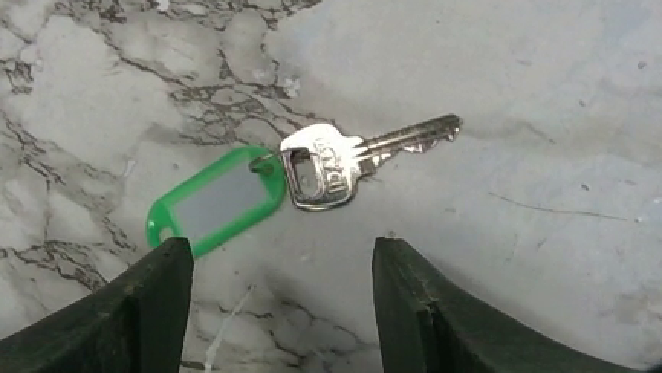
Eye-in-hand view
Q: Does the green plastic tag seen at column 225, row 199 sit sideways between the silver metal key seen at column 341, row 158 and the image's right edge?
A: no
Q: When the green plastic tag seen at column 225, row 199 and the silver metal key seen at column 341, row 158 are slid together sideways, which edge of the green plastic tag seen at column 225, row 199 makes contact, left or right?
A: right
